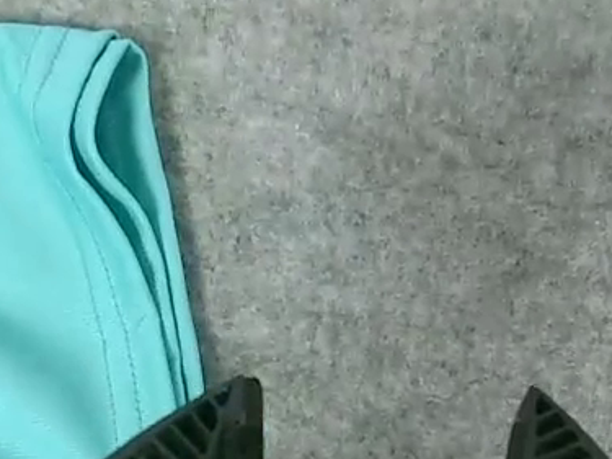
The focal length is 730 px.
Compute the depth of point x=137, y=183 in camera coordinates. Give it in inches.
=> It's roughly 7.9 inches from the lens.
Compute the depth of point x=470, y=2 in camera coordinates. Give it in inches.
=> It's roughly 8.5 inches from the lens.
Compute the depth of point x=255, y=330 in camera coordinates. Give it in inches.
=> It's roughly 8.1 inches from the lens.
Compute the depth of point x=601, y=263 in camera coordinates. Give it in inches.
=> It's roughly 8.7 inches from the lens.
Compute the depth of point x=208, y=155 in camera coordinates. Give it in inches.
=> It's roughly 8.1 inches from the lens.
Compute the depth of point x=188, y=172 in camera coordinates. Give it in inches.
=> It's roughly 8.1 inches from the lens.
